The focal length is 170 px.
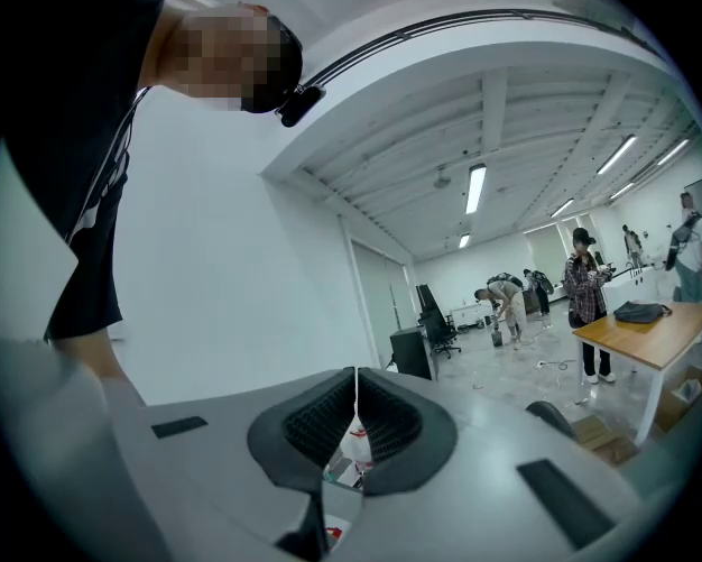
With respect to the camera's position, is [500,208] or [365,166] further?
[500,208]

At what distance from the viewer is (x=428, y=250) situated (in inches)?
185.82

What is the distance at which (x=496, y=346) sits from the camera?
277.9 centimetres

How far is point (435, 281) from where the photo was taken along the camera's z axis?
4836mm

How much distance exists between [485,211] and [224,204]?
4342 millimetres

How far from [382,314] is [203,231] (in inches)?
108.61

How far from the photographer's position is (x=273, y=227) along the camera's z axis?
3.920ft

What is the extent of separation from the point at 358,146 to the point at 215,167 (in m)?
1.228

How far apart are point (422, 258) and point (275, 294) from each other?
4901 millimetres

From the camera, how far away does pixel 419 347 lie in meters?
1.838

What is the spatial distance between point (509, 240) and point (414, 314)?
145.92 inches

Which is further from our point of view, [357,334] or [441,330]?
[441,330]

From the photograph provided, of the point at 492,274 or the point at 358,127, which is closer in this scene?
the point at 358,127

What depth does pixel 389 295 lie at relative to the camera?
3.544 m

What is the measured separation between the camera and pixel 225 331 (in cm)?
73.8

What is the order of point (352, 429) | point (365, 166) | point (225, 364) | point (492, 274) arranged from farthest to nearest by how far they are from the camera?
point (492, 274)
point (365, 166)
point (352, 429)
point (225, 364)

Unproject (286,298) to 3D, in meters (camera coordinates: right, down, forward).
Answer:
(-0.446, 0.123, 1.130)

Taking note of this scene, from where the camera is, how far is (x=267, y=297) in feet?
3.305

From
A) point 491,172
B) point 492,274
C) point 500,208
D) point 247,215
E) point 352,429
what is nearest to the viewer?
point 247,215

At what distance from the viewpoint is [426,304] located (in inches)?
189.68

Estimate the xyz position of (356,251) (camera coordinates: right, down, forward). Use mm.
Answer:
(82, -476, 2737)

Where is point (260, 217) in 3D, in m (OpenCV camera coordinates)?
(-0.654, -0.465, 1.113)

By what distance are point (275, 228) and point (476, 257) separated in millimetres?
5268
